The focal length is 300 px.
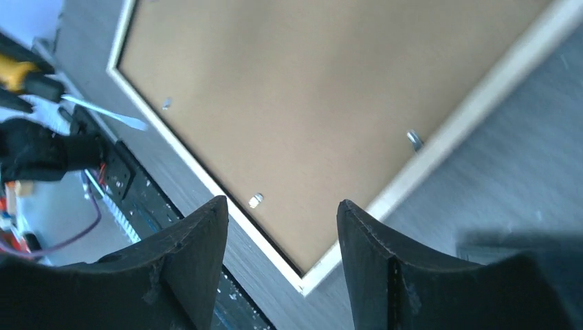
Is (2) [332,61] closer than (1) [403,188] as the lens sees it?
No

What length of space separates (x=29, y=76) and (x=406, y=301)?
202mm

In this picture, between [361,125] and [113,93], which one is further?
[113,93]

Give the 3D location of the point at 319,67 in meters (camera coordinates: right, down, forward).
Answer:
(0.029, -0.095, 0.278)

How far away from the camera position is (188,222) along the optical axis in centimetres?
10.7

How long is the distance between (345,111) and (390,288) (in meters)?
0.216

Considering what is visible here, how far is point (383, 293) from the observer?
7.8 cm

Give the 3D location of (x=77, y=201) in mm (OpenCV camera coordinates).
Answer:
(-436, 67, 609)

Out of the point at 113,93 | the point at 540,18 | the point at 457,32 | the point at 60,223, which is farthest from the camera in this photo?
the point at 60,223

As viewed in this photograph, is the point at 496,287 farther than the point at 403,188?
No

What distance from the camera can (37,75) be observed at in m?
0.158

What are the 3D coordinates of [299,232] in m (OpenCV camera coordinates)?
(0.012, 0.068, 0.318)

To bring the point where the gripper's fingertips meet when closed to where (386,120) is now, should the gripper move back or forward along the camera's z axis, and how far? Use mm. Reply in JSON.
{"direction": "forward", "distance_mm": 104}

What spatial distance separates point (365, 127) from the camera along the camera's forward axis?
0.264 m

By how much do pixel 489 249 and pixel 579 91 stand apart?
0.399 feet

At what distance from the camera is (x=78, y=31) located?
51.8 centimetres

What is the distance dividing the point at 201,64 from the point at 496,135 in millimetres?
311

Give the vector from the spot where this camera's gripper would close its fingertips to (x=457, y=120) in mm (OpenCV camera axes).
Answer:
(129, -54, 70)

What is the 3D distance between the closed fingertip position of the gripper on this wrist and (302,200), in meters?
0.162

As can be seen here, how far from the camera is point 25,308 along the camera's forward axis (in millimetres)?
38

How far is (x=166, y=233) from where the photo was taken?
96 mm

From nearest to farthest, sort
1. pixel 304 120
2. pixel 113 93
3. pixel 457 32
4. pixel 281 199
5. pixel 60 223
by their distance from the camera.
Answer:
pixel 457 32, pixel 304 120, pixel 281 199, pixel 113 93, pixel 60 223

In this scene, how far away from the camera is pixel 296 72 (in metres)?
0.291

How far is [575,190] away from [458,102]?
0.097 meters

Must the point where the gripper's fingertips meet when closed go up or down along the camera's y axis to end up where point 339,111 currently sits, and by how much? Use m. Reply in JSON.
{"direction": "up", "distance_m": 0.071}

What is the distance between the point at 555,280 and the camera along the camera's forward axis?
3.3cm

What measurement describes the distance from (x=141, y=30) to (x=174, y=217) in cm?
26.9
